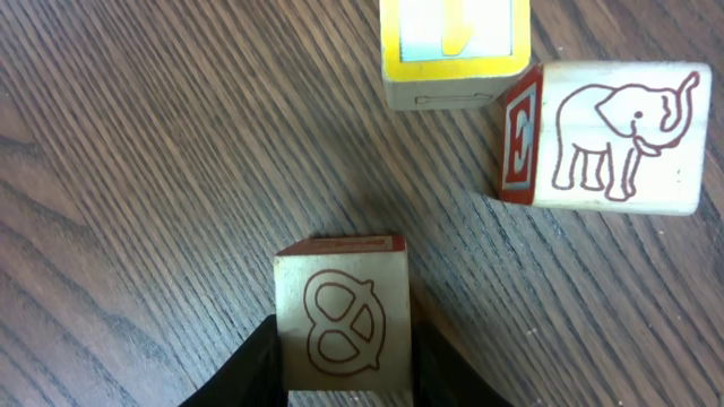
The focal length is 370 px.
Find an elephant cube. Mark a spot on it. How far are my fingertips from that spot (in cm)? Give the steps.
Where the fingertips would meet: pixel (357, 336), depth ≈ 9.5 cm
Elephant cube: pixel (604, 143), depth ≈ 7.1 cm
Ahead = object depth - fingertip depth = 7.1 - 9.5 = -2.4 cm
Right of the fingertips ≈ 4.8 cm
Down from the fingertips ≈ -4.6 cm
Total distance = sqrt(ahead^2 + right^2 + down^2) = sqrt((-2.4)^2 + 4.8^2 + (-4.6)^2) = 7.1 cm
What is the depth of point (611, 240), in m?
0.10
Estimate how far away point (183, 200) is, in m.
0.12
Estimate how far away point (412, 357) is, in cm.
8.3
